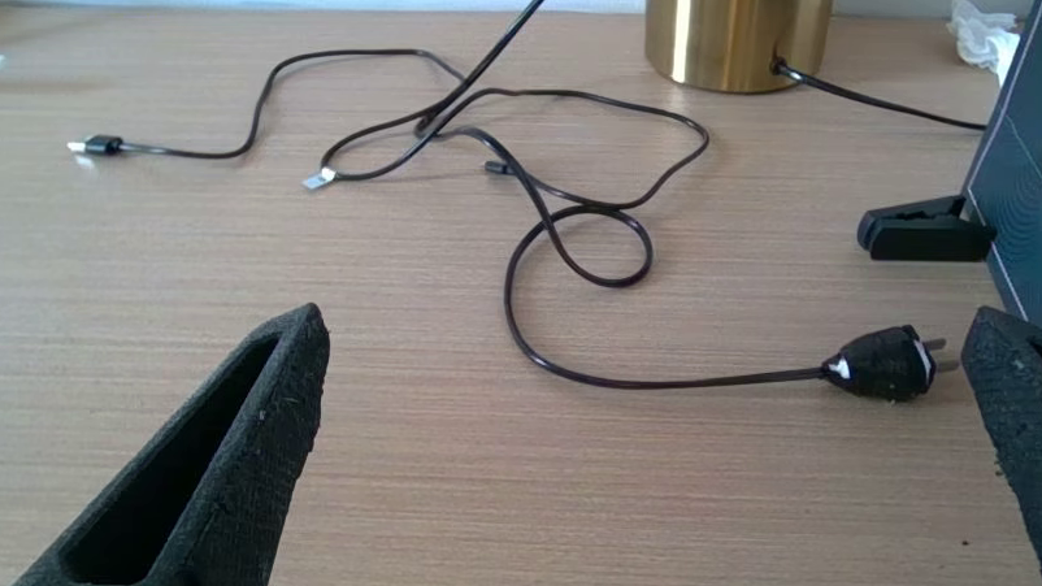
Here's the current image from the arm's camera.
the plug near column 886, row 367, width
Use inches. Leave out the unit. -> 1.2
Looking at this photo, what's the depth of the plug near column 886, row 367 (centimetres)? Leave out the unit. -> 34.9
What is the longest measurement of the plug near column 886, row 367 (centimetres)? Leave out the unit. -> 4.6
